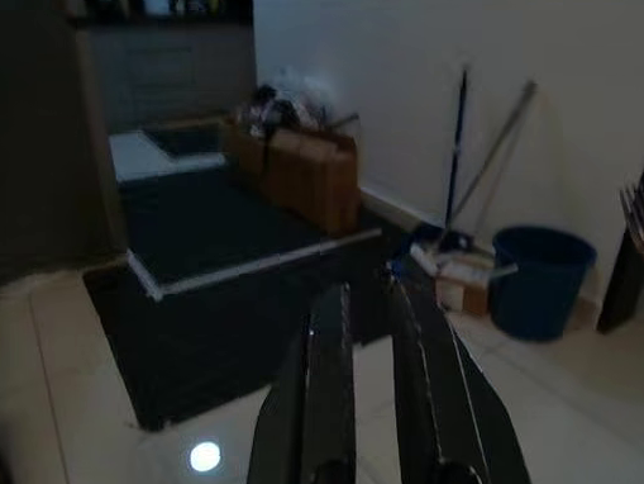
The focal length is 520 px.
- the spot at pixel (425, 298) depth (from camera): 9.9 centimeters.
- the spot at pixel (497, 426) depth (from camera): 7.4 centimeters.
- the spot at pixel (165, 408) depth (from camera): 119.2 centimeters.
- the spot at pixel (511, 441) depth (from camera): 7.4 centimeters.
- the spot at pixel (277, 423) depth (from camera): 7.5 centimeters.
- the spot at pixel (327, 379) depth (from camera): 8.0 centimeters.
